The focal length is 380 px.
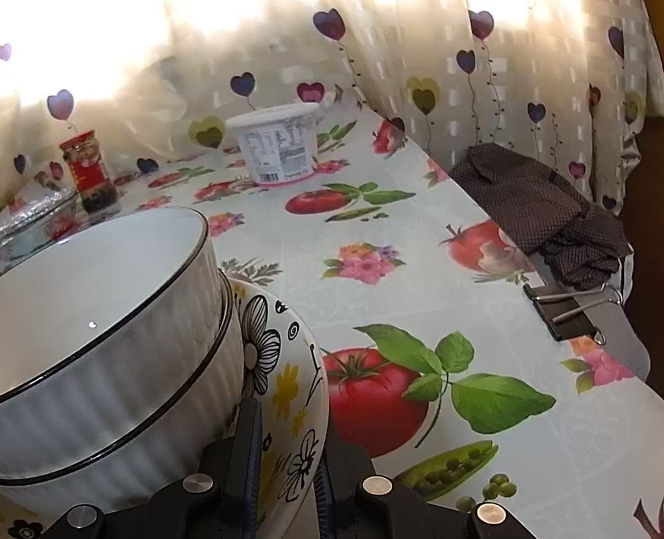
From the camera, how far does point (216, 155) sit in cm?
68.4

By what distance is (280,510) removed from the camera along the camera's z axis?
75 mm

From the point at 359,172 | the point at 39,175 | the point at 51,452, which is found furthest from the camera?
the point at 39,175

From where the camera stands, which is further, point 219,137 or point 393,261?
point 219,137

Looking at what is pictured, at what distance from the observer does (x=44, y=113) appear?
0.553 m

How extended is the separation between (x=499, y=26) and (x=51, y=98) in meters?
0.894

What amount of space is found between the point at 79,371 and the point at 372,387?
0.139 metres

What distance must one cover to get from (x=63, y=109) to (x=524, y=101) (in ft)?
3.089

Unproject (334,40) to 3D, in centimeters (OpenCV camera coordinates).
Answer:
(1.9, -43.2, 61.3)

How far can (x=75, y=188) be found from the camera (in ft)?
1.572

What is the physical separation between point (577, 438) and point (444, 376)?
0.075 meters

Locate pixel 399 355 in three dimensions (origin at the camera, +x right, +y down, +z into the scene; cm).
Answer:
(3.6, 4.5, 19.3)

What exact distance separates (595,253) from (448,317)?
19.29 inches

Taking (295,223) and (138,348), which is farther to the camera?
(295,223)

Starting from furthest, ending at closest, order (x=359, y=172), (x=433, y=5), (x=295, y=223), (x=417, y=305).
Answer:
(x=433, y=5) → (x=359, y=172) → (x=295, y=223) → (x=417, y=305)

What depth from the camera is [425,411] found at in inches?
6.33

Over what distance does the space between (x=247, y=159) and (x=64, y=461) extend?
0.428 m

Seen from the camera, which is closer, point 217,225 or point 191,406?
point 191,406

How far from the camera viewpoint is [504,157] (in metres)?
0.665

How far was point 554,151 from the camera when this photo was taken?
2.369 ft

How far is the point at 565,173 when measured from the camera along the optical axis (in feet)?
2.387

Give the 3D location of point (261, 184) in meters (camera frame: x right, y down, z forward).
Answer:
(-0.086, -0.109, 0.463)

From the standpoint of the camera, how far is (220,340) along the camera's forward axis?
0.099 metres
